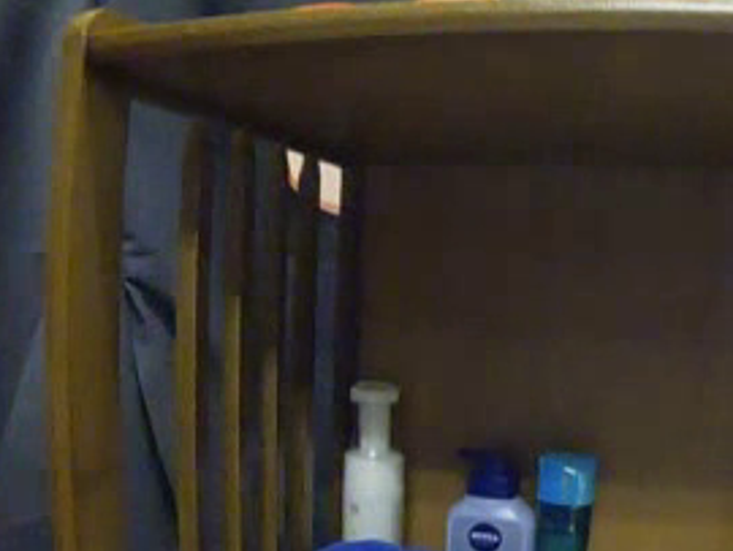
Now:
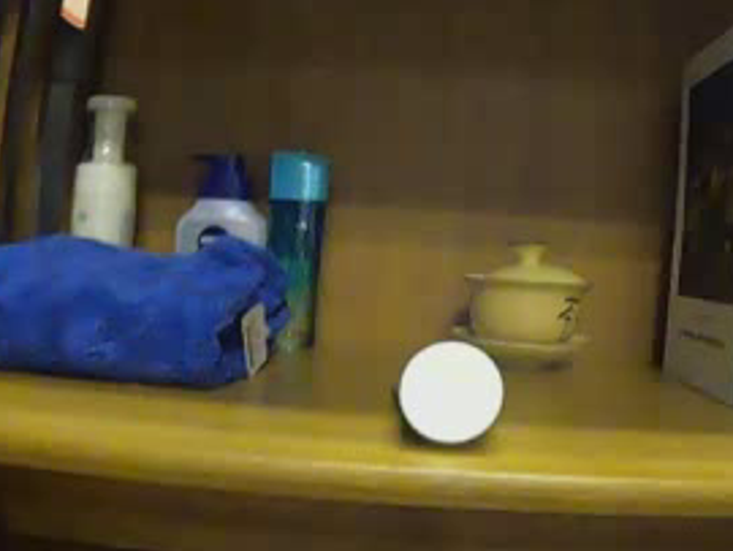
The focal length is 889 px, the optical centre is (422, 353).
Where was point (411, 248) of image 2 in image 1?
[670, 527]
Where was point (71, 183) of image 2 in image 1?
[341, 474]
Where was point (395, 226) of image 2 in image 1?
[655, 505]
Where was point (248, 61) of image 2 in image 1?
[508, 337]
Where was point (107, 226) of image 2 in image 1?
[378, 522]
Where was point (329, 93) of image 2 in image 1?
[586, 359]
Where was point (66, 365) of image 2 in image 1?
out of view
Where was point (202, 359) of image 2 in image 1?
out of view
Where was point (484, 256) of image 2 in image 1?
out of view
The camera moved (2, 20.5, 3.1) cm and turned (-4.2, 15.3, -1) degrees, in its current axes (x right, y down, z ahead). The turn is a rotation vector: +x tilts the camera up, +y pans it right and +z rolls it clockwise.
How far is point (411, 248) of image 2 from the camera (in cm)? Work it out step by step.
In image 1: (670, 527)
Lens distortion: too large to triangulate
Depth ~ 70.7 cm
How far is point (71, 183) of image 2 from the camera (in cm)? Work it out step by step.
In image 1: (341, 474)
Lens distortion: too large to triangulate
Depth ~ 63.7 cm
